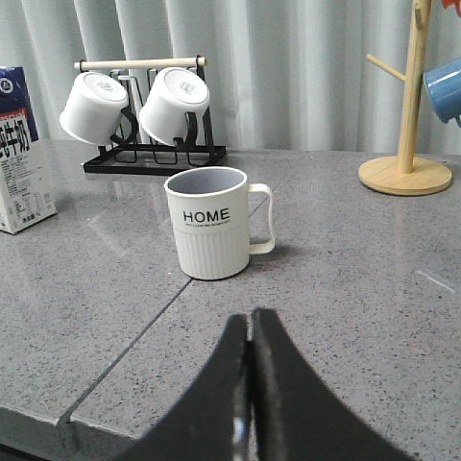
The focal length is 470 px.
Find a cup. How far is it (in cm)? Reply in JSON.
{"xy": [207, 196], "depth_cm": 43.7}
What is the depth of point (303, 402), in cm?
7.4
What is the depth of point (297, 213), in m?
0.612
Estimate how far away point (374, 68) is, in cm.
78.6
